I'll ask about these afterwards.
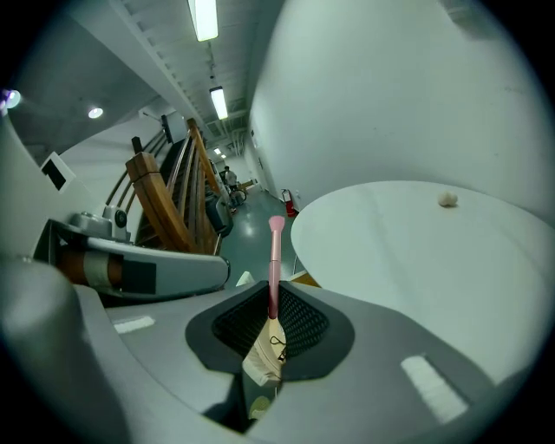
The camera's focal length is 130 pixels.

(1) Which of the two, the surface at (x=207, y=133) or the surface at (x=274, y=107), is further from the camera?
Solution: the surface at (x=207, y=133)
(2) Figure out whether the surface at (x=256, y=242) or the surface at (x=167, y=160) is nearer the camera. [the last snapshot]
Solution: the surface at (x=256, y=242)
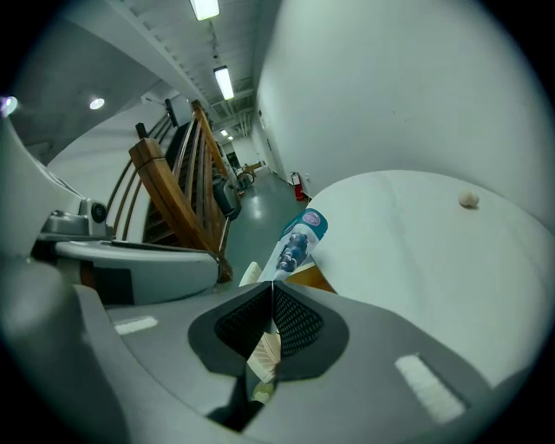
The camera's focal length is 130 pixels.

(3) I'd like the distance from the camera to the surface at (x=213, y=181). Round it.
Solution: 7 feet
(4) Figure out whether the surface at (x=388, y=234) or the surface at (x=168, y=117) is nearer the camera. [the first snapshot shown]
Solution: the surface at (x=388, y=234)
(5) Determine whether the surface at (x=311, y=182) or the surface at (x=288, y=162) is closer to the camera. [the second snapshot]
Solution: the surface at (x=311, y=182)
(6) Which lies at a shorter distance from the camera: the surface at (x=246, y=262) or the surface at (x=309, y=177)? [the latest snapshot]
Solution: the surface at (x=246, y=262)
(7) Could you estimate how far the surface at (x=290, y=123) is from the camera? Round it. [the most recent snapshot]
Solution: 5 feet
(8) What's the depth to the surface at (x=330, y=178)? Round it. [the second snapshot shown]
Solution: 4 feet
